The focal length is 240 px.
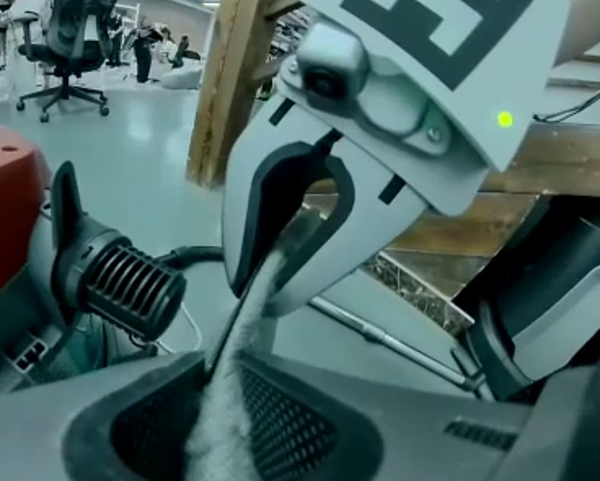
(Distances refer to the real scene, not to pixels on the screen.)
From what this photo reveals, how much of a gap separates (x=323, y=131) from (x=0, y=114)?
2.096 m

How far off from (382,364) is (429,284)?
0.371m

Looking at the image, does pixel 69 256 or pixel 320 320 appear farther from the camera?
pixel 320 320

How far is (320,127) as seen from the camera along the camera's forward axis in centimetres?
11.8

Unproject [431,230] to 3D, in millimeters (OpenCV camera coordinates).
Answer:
(431, -30, 823)

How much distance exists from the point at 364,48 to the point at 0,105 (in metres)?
2.419

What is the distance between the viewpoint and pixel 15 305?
7.8 centimetres

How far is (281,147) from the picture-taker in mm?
124

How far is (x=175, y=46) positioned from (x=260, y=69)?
432.9 centimetres

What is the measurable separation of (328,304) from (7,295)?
707 mm

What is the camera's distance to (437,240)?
830 mm

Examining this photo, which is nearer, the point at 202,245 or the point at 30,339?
the point at 30,339

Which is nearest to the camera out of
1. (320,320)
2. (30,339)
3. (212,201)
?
(30,339)

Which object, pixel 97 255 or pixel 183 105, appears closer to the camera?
pixel 97 255

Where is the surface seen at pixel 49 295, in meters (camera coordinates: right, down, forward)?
(-0.144, 0.036, 0.094)

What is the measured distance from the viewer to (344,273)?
123 mm

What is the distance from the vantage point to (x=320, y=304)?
712 millimetres

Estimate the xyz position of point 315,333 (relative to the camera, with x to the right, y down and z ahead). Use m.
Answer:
(0.048, 0.240, 0.643)

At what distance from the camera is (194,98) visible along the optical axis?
229.1 centimetres

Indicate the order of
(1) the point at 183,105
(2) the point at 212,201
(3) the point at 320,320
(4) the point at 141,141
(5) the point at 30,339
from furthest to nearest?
(1) the point at 183,105 > (4) the point at 141,141 > (2) the point at 212,201 > (3) the point at 320,320 > (5) the point at 30,339

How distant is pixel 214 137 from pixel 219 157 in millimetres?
77

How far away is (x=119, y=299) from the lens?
10.8cm

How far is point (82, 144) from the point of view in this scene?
0.829 meters
